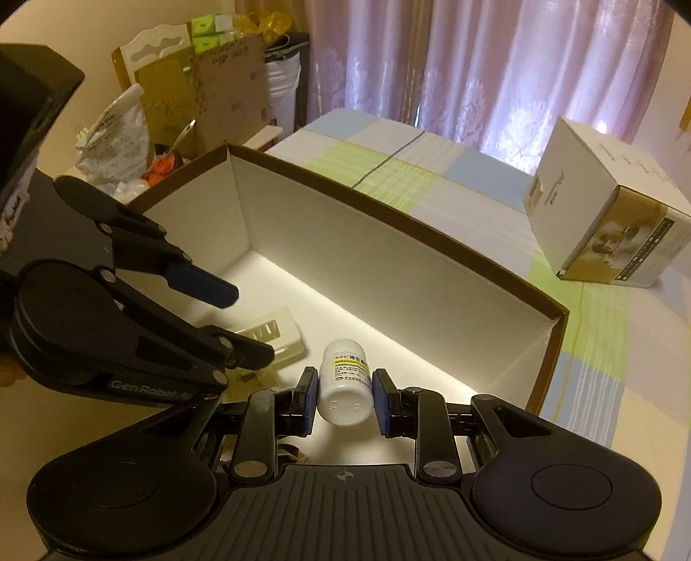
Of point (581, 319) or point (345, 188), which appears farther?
point (581, 319)

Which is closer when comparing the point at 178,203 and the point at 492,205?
the point at 178,203

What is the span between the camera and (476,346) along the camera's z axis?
0.186 meters

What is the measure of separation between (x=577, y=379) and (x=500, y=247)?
155 millimetres

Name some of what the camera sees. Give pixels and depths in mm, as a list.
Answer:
- white pill bottle (346, 389): 113 mm

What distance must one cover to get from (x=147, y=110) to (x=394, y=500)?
1.141 m

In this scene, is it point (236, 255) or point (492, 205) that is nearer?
point (236, 255)

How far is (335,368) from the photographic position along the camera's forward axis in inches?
4.91

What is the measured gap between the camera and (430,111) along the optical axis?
3.703 ft

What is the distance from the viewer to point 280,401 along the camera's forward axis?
0.096 m

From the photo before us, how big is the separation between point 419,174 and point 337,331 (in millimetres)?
240

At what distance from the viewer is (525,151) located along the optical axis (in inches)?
42.10

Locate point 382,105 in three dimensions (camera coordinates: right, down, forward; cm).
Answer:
(17.0, -79.8, 115.8)

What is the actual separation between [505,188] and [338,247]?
0.292 metres

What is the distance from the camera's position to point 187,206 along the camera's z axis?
7.97 inches

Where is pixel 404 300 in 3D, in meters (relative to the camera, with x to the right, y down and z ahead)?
(0.040, 0.000, 0.204)

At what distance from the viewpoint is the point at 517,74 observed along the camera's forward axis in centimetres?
83.2

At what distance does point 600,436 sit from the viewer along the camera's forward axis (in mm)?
191
